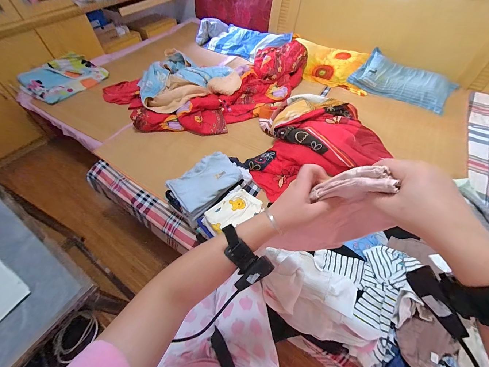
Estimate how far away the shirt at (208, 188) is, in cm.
94.1
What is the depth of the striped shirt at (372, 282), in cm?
76.9
